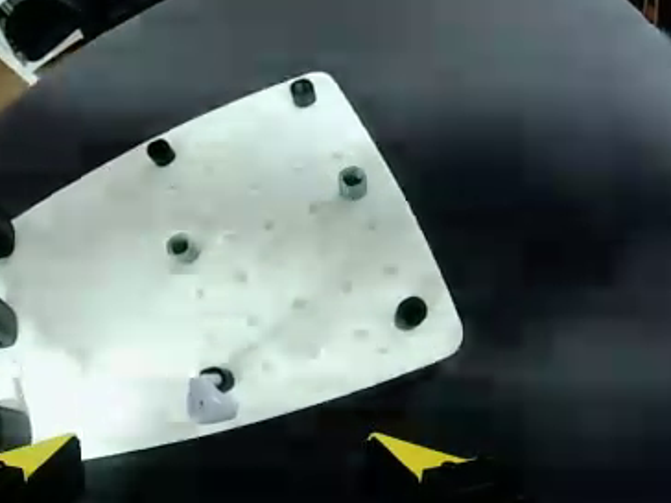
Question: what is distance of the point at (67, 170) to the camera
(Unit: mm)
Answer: 208 mm

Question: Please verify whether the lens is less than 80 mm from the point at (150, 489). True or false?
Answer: False

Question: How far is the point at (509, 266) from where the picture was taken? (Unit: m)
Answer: 0.164 m

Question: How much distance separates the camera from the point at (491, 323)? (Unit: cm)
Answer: 15.6 cm

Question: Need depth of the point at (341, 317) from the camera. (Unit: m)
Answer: 0.154 m

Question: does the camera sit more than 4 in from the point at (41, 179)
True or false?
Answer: True

